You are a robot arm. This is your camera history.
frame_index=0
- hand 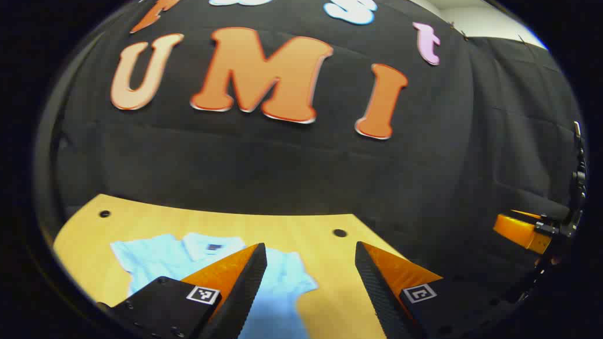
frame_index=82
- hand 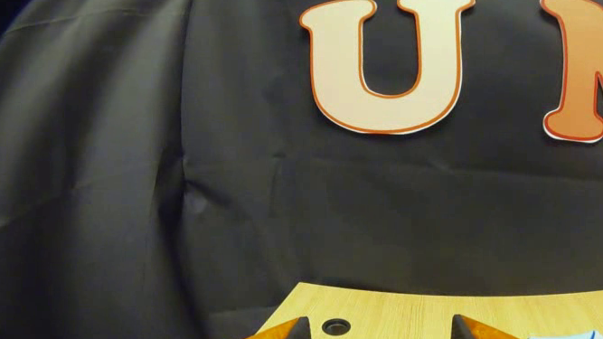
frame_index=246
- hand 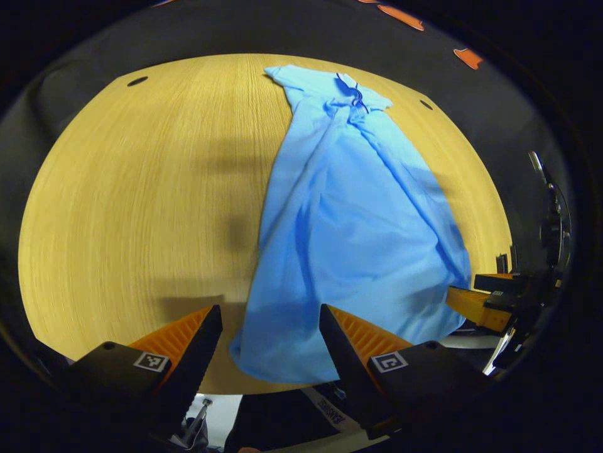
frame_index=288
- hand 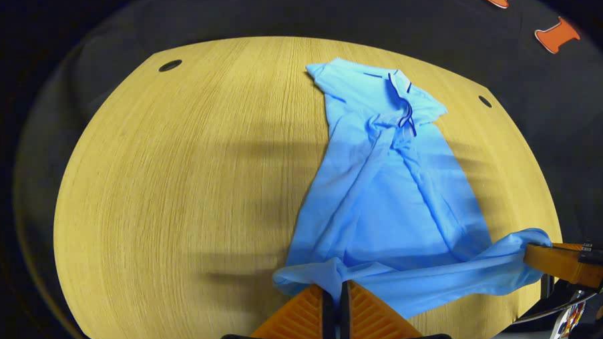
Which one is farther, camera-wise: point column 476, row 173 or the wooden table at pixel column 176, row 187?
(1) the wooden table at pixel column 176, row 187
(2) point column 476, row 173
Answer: 2
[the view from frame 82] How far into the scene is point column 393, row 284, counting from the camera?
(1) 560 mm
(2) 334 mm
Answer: 1
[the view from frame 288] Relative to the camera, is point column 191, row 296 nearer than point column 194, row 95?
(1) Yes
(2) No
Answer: 1
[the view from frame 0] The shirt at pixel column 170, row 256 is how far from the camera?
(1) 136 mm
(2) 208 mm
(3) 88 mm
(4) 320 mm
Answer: 4
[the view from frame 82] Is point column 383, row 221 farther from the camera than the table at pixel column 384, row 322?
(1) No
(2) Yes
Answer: 2
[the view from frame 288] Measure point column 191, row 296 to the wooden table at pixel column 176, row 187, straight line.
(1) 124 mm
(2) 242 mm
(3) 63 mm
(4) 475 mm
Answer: 1
